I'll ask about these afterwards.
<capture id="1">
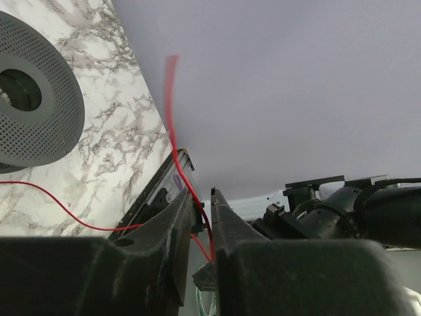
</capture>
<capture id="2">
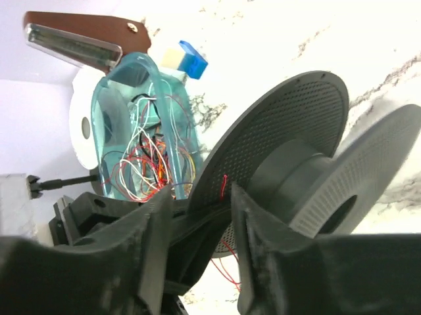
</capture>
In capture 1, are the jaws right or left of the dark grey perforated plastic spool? Right
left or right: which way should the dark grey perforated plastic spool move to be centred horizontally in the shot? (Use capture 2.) Left
